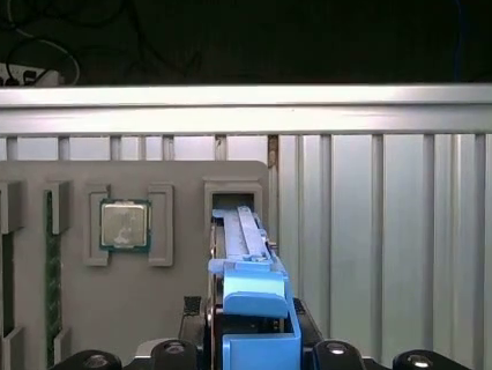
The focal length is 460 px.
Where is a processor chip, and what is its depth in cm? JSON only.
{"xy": [124, 220], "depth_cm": 32.8}
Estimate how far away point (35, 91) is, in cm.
34.5
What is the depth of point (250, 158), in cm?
34.8
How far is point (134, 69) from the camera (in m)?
1.174
